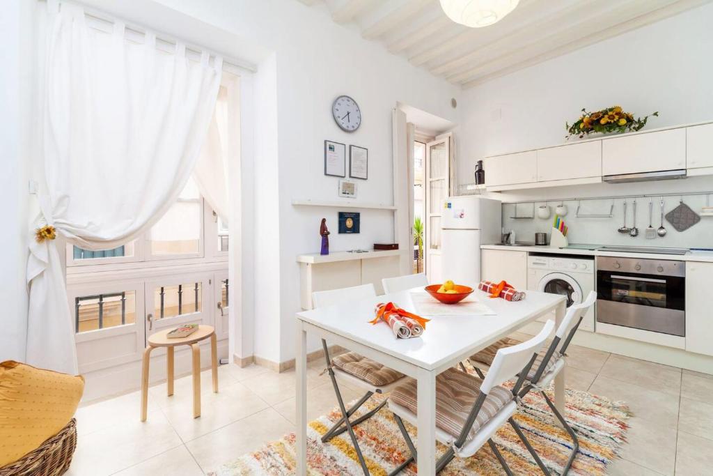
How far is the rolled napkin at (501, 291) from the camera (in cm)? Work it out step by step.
Opposite edges: (478, 285), (525, 295)
Actual size ~ 27.9 cm
Apparent size = sqrt((525 - 478)**2 + (295 - 285)**2) = 48 px
Focal length ~ 320 px
Depth = focal length * actual size / apparent size = 320 * 27.9 / 48 = 186.0 cm
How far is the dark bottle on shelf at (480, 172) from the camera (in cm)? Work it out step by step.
Opposite edges: (479, 159), (480, 184)
Actual size ~ 32.2 cm
Apparent size = sqrt((480 - 479)**2 + (184 - 159)**2) = 25 px
Depth = focal length * actual size / apparent size = 320 * 32.2 / 25 = 412.2 cm
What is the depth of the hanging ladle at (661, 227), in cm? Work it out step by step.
Opposite edges: (661, 198), (661, 237)
Actual size ~ 38.2 cm
Apparent size = 237 - 198 = 39 px
Depth = focal length * actual size / apparent size = 320 * 38.2 / 39 = 313.4 cm
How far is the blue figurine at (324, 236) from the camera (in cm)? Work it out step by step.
Opposite edges: (324, 218), (324, 255)
Actual size ~ 33.8 cm
Apparent size = 255 - 218 = 37 px
Depth = focal length * actual size / apparent size = 320 * 33.8 / 37 = 292.3 cm
